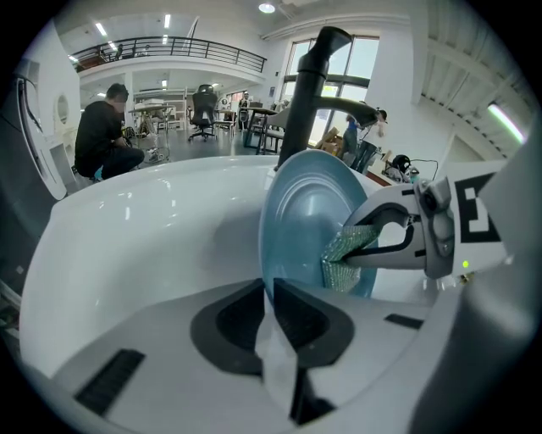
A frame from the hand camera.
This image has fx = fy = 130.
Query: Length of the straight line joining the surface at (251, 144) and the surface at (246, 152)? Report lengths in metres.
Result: I get 0.44 metres.
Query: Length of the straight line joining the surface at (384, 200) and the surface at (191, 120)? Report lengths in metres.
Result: I get 3.20 metres.
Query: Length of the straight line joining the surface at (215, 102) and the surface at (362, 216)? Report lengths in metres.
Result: I get 3.11 metres.
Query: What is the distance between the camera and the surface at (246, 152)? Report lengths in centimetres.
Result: That's 206 centimetres.
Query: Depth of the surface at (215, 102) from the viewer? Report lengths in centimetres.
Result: Maybe 192 centimetres.
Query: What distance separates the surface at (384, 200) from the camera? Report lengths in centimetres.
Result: 11 centimetres from the camera.
